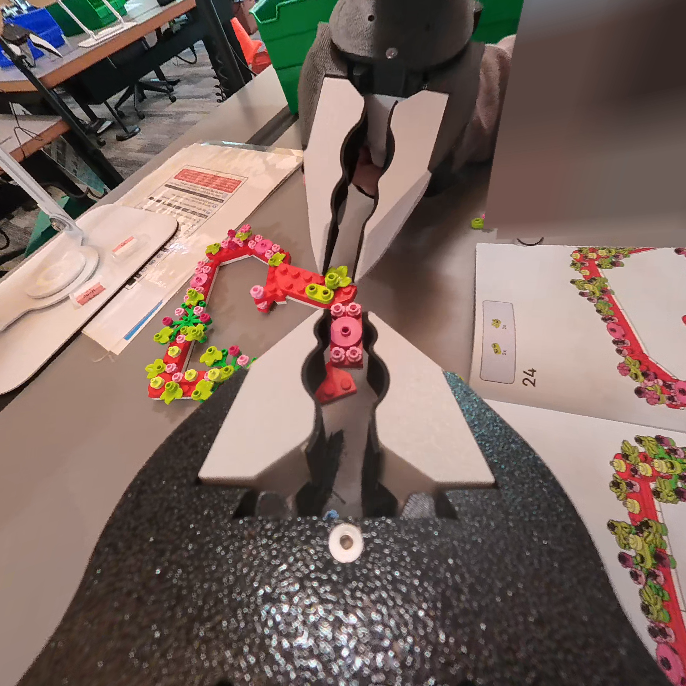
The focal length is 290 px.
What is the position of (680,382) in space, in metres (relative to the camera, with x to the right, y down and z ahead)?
(0.166, 0.019, 0.141)

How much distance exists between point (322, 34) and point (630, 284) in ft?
0.754

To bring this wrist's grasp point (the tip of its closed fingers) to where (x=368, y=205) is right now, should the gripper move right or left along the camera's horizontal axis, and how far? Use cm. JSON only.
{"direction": "right", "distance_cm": 2.4}

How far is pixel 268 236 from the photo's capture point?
0.909ft

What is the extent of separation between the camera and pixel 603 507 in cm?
12.6

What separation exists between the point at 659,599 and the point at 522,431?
71 millimetres

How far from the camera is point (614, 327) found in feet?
0.532

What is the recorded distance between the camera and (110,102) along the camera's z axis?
128.08 inches

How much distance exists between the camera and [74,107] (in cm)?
323.5

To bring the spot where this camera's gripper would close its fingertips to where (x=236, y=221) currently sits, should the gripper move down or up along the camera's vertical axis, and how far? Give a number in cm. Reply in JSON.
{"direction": "up", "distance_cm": 11.1}

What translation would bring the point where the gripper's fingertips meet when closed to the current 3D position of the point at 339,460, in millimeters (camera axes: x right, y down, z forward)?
(-2, 81, 8)

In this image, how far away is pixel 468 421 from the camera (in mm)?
77

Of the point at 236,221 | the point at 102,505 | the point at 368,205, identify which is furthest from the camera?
the point at 236,221

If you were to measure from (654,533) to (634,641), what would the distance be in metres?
0.120

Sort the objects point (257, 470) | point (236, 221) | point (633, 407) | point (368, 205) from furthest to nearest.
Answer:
1. point (236, 221)
2. point (368, 205)
3. point (633, 407)
4. point (257, 470)

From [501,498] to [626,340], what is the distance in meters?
0.159

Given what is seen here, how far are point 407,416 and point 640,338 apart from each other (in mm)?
165

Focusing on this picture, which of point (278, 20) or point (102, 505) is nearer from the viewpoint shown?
point (102, 505)

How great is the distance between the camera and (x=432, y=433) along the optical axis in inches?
2.91

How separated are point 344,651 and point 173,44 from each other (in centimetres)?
209.6

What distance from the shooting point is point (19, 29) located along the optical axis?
1.031m

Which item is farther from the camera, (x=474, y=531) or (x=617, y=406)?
(x=617, y=406)

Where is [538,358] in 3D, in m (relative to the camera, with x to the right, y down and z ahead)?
(0.108, 0.009, 0.159)

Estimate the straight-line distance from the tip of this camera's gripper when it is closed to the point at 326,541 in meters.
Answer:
0.113

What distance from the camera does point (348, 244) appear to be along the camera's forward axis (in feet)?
0.818

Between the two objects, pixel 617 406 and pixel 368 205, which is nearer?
pixel 617 406

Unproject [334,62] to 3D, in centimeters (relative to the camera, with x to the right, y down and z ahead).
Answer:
(-0.4, -15.0, 15.4)
